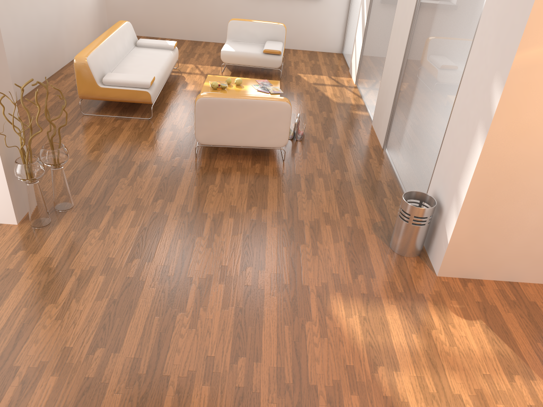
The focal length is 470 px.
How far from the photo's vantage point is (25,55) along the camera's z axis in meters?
5.66

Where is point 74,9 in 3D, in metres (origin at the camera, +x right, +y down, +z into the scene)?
(-2.93, -2.89, 6.98)

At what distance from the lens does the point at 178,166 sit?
4539mm

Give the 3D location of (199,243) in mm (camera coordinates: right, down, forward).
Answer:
(-546, 302, 3546)

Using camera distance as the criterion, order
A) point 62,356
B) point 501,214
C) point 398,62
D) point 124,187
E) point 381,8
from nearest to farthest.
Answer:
point 62,356
point 501,214
point 124,187
point 398,62
point 381,8

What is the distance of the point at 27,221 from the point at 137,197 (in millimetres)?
858

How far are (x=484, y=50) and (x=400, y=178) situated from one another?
178 centimetres

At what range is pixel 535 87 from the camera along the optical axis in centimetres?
269

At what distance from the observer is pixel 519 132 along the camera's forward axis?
284 centimetres

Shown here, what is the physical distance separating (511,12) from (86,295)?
10.0 ft

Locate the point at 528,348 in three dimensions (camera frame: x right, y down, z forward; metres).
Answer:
(1.60, 0.90, 2.93)

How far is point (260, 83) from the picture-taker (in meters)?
6.34

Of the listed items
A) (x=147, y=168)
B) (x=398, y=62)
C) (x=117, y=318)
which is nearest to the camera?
(x=117, y=318)

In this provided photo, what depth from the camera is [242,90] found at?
607cm

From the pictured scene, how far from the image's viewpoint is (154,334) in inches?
109

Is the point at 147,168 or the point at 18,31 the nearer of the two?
the point at 147,168

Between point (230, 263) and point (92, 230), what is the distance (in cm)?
111

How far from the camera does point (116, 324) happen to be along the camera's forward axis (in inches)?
111

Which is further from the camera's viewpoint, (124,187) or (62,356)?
(124,187)

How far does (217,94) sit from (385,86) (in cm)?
206

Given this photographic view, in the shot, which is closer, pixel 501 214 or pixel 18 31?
pixel 501 214

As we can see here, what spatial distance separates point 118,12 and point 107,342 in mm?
7261

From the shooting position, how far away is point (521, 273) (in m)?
3.42
